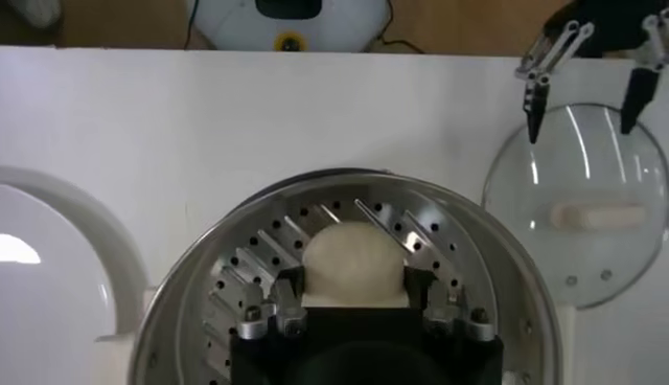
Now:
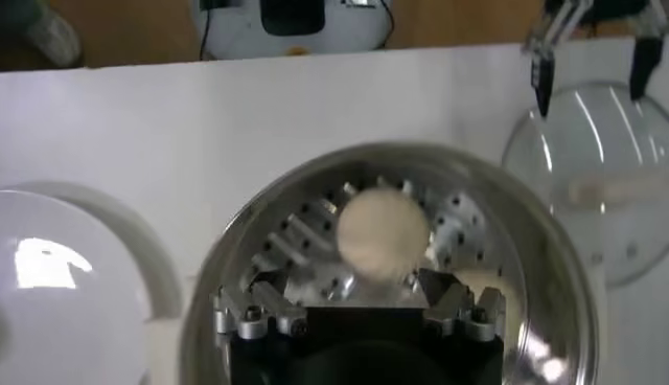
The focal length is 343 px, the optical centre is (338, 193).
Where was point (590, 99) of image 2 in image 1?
[582, 118]
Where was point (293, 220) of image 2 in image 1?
[263, 236]
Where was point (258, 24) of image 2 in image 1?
[252, 3]
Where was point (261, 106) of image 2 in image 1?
[244, 102]
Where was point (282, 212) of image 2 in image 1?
[253, 228]
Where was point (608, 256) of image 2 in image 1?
[583, 278]
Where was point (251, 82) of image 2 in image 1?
[234, 76]
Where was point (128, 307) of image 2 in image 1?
[92, 303]
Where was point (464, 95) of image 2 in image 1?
[456, 106]
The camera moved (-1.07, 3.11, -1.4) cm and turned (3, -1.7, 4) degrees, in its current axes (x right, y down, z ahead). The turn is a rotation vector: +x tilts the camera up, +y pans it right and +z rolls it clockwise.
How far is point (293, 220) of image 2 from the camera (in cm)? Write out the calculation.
In image 1: (263, 236)
Lens distortion: small
Without the rotation = (263, 236) rotated by (-3, 1.7, -4) degrees = (277, 259)
Parallax in y = 259 - 220 = 39 px
Pixels from centre = 259 - 193 = 66 px
Depth = (focal length × move down - pixels from centre × move ahead) / parallax = (343 × 3.11 - 66 × (-1.4)) / 39 = (1066.73 - (-92.4)) / 39 = 1159.13 / 39 = 29.7 cm
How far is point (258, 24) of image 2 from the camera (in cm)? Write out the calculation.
In image 1: (252, 3)
Lens distortion: small
Without the rotation = (252, 3) rotated by (-3, 1.7, -4) degrees = (253, 33)
Parallax in y = 33 - 24 = 9 px, too small to triangulate
Depth by eye ≈ 87.7 cm
